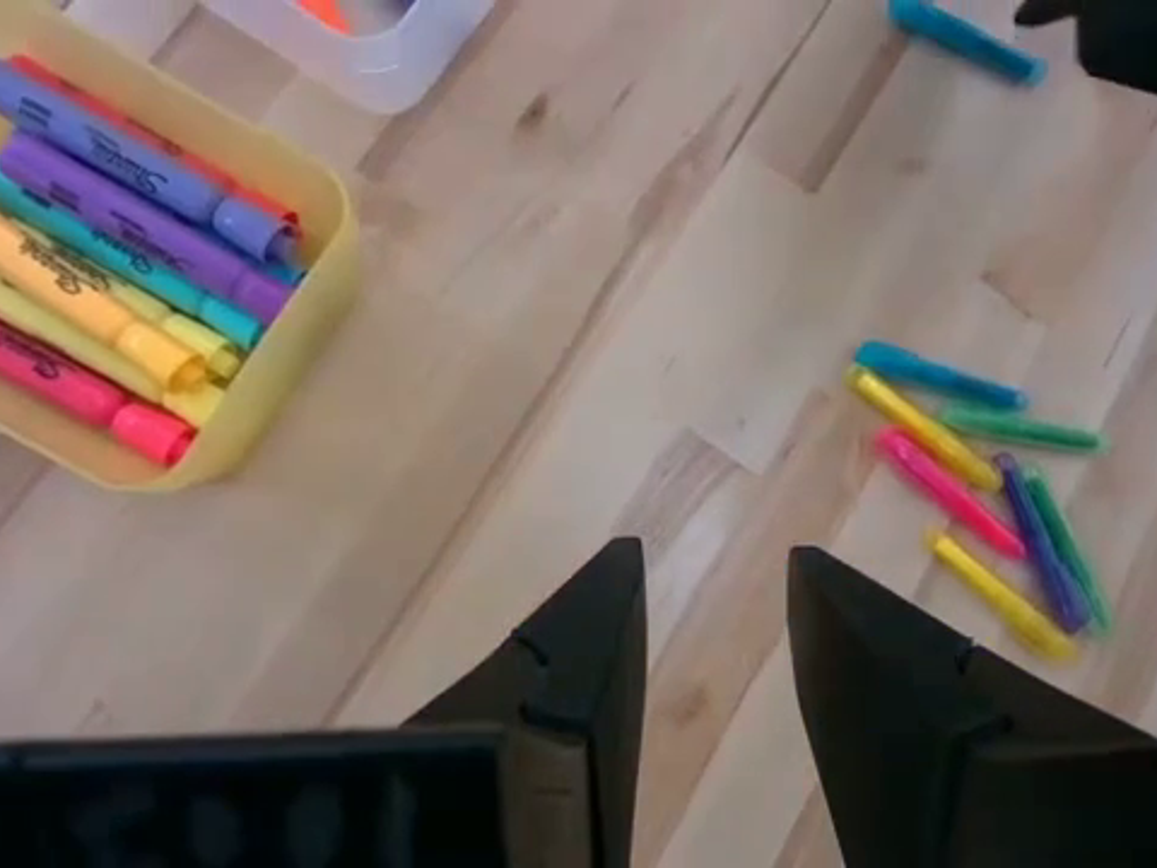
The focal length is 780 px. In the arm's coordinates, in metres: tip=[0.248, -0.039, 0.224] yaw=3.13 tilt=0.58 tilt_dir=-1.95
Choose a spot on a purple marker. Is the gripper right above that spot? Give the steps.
Purple marker: pixel (3, 88)
Going straight down, the gripper lands at: (558, 586)
Offset right in the image ≈ -0.206 m
Offset up in the image ≈ 0.176 m
Image right, in the arm's axes = (cos(yaw), sin(yaw)) = (cos(3.13), sin(3.13)) = (-1.000, 0.012)
Image up, in the arm's axes = (-sin(yaw), cos(yaw)) = (-0.012, -1.000)
Move = offset right × image right + offset up × image up = -0.206 × (-1.000, 0.012) + 0.176 × (-0.012, -1.000) = (0.204, -0.178) m
Target = tip + move = (0.248, -0.039) + (0.204, -0.178) = (0.452, -0.217) m
Distance to move = √(0.204² + (-0.178)²) = 0.271 m
Lined up (within 0.02 m)? 0.271 ≥ 0.02, so no
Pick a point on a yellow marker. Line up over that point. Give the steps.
Yellow marker: pixel (972, 468)
Going straight down, the gripper lands at: (558, 586)
Offset right in the image ≈ 0.184 m
Offset up in the image ≈ 0.051 m
Image right, in the arm's axes = (cos(yaw), sin(yaw)) = (cos(3.13), sin(3.13)) = (-1.000, 0.012)
Image up, in the arm's axes = (-sin(yaw), cos(yaw)) = (-0.012, -1.000)
Move = offset right × image right + offset up × image up = 0.184 × (-1.000, 0.012) + 0.051 × (-0.012, -1.000) = (-0.185, -0.049) m
Target = tip + move = (0.248, -0.039) + (-0.185, -0.049) = (0.063, -0.088) m
Distance to move = √((-0.185)² + (-0.049)²) = 0.191 m
Lined up to begin with (within 0.02 m)? 0.191 ≥ 0.02, so no
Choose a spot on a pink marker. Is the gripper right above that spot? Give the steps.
Pink marker: pixel (902, 454)
Going straight down, the gripper lands at: (558, 586)
Offset right in the image ≈ 0.151 m
Offset up in the image ≈ 0.058 m
Image right, in the arm's axes = (cos(yaw), sin(yaw)) = (cos(3.13), sin(3.13)) = (-1.000, 0.012)
Image up, in the arm's axes = (-sin(yaw), cos(yaw)) = (-0.012, -1.000)
Move = offset right × image right + offset up × image up = 0.151 × (-1.000, 0.012) + 0.058 × (-0.012, -1.000) = (-0.152, -0.056) m
Target = tip + move = (0.248, -0.039) + (-0.152, -0.056) = (0.096, -0.095) m
Distance to move = √((-0.152)² + (-0.056)²) = 0.162 m
Lined up (within 0.02 m)? 0.162 ≥ 0.02, so no
